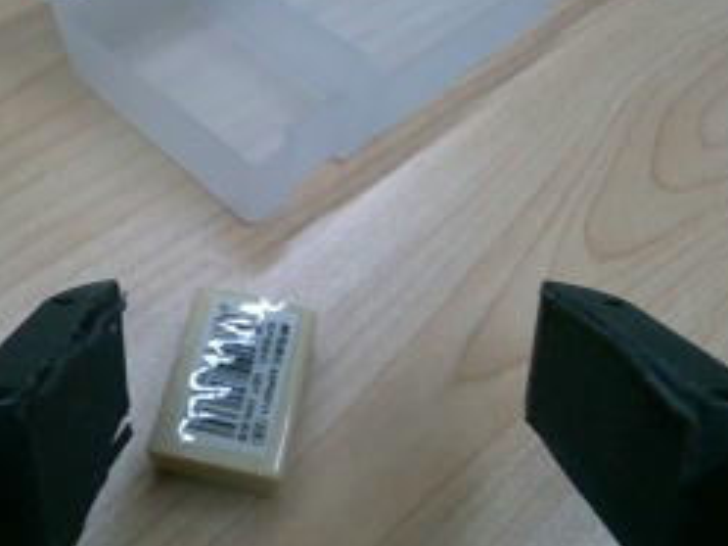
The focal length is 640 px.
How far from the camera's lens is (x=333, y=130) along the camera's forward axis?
0.469 feet

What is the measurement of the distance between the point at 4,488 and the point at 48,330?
0.068ft

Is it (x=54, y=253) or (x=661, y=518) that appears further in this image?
(x=54, y=253)

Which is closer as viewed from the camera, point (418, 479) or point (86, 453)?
point (86, 453)

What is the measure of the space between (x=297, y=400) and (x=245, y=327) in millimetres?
16

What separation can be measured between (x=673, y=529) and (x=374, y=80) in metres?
0.107

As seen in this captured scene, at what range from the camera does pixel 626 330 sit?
0.272 ft

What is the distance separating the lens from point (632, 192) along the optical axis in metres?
0.165

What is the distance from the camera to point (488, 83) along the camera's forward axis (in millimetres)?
178

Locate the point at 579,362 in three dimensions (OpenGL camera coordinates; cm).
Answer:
(2.7, -1.2, -8.7)

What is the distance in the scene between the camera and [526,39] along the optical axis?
191 millimetres

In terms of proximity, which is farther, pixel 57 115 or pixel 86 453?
pixel 57 115

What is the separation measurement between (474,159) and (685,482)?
105mm

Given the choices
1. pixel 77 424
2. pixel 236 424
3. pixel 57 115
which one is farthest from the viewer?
pixel 57 115

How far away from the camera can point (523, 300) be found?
0.467ft

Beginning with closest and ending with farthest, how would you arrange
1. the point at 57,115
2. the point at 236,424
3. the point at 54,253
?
1. the point at 236,424
2. the point at 54,253
3. the point at 57,115

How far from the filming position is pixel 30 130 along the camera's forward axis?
14.6 centimetres

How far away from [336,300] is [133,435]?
0.049m

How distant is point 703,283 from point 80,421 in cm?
13.5

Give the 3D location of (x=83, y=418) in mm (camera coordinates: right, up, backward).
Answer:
(-35, -18, -75)

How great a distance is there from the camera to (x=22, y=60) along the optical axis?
15.8cm

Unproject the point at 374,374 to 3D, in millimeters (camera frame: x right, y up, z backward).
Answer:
(2, -20, -128)

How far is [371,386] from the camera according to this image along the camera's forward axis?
0.414 ft
